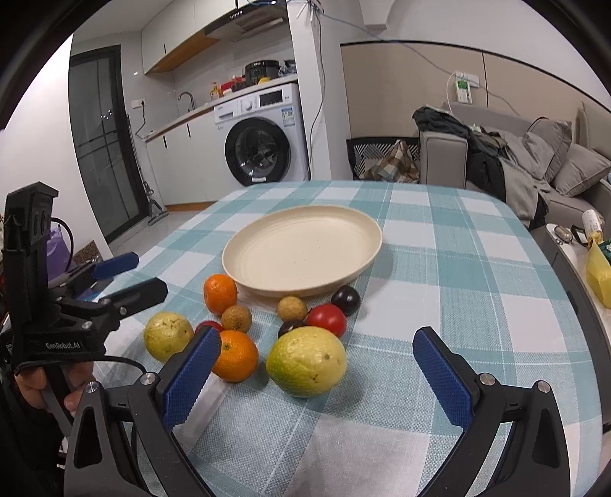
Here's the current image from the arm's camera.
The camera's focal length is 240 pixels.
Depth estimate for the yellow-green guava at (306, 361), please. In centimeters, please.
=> The yellow-green guava at (306, 361) sits about 12.6 cm away.
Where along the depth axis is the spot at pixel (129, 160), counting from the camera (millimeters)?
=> Its depth is about 1573 mm.
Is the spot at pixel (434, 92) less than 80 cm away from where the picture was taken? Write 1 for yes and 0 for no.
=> 0
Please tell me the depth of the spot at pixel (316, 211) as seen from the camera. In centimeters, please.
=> Somewhere near 35.8 cm.
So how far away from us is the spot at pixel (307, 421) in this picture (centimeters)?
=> 13.3 cm from the camera.
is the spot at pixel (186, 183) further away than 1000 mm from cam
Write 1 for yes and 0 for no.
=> 1
